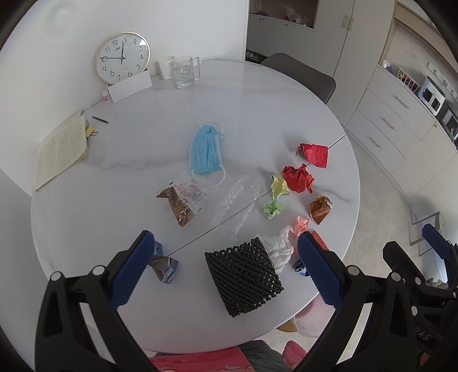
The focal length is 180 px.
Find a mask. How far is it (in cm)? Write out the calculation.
Location: (204, 152)
Edges: (189, 151), (220, 151)
Apparent span = 220 − 189 = 31 px
True span ≈ 7.7 cm
Depth = focal length × true span ÷ apparent span = 180 × 7.7 ÷ 31 = 44.7 cm
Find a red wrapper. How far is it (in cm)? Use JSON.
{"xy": [299, 180], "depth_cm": 37.5}
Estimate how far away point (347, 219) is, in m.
0.355
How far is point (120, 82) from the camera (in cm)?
54.2
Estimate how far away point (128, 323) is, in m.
0.234
